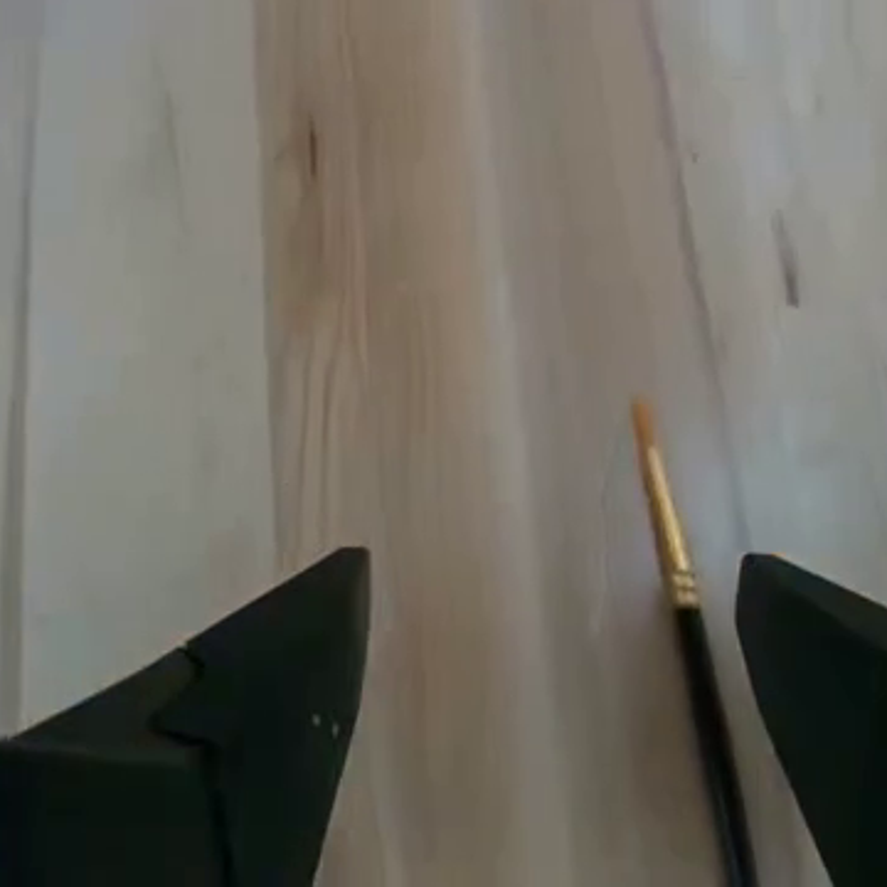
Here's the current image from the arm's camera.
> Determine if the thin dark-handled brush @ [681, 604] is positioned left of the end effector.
Nope
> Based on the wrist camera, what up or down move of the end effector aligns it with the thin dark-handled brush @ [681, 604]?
0.014 m down
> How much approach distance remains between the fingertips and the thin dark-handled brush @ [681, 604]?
0.018 m
